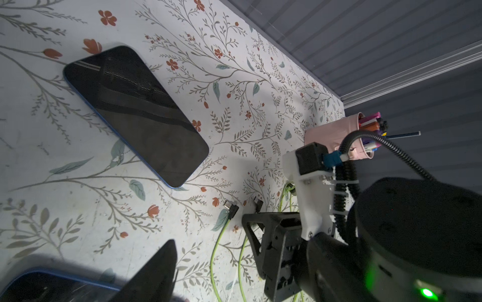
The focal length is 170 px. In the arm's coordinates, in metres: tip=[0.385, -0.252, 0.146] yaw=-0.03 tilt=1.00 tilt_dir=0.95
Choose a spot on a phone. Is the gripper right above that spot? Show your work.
Phone: pixel (111, 78)
Spot straight below the gripper: (165, 228)
Offset right in the image: about -0.075 m
Offset up in the image: about 0.137 m
Image right, in the arm's axes = (cos(yaw), sin(yaw)) = (cos(-0.03), sin(-0.03)) = (1.000, -0.030)
Image up, in the arm's axes = (-sin(yaw), cos(yaw)) = (0.030, 1.000)
Move = offset right * image right + offset up * image up = -0.075 * (1.000, -0.030) + 0.137 * (0.030, 1.000) = (-0.071, 0.139) m
Goal = tip + move = (0.385, -0.252) + (-0.071, 0.139) = (0.314, -0.113) m
Distance to move = sqrt((-0.071)^2 + 0.139^2) = 0.156 m
Lined up (within 0.02 m)? 0.156 >= 0.02, so no
